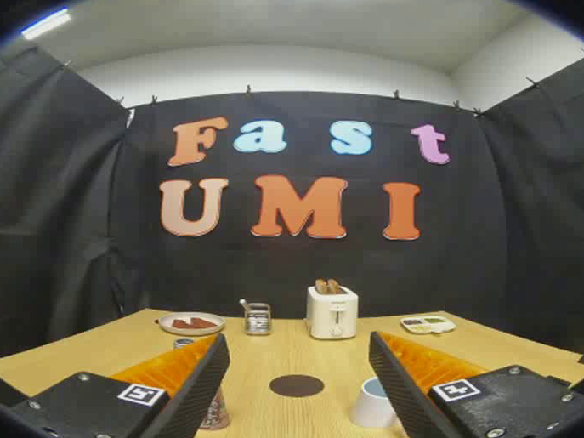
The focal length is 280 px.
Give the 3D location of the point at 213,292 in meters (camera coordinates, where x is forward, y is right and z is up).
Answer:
(1.007, -0.302, -0.319)

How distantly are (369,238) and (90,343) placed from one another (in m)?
0.966

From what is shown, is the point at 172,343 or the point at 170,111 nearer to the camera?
the point at 172,343

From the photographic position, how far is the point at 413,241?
945 mm

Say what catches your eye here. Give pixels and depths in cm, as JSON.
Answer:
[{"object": "wooden table", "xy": [282, 433], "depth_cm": 27.0}]

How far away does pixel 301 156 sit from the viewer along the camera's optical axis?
104.5cm

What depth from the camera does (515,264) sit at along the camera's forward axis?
0.836 m

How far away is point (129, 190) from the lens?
3.529ft

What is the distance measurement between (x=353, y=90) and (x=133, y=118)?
1.077m

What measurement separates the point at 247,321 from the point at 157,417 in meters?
0.749

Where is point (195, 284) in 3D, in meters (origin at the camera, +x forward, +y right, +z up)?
(1.019, -0.378, -0.290)

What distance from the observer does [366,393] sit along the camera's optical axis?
0.294 meters

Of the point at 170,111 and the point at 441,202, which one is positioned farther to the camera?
the point at 170,111

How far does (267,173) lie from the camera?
1050mm

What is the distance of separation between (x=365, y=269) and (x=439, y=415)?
0.932 m

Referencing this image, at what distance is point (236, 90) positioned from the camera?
1185mm

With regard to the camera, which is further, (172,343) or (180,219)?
(180,219)

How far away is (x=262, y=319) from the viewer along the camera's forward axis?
0.748 metres
